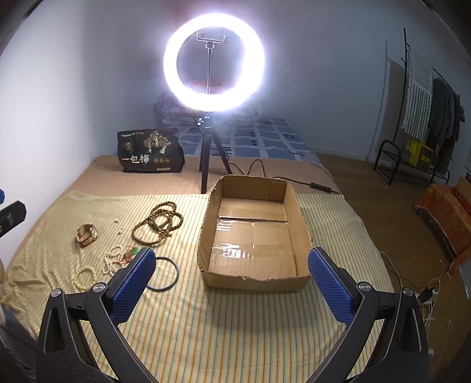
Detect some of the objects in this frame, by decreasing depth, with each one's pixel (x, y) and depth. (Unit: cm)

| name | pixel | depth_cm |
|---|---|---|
| black snack bag | [157, 150] | 53.6 |
| brown bead necklace | [168, 209] | 42.0 |
| cardboard box | [255, 235] | 35.4 |
| ring light | [250, 79] | 33.5 |
| gold wristwatch | [87, 233] | 32.6 |

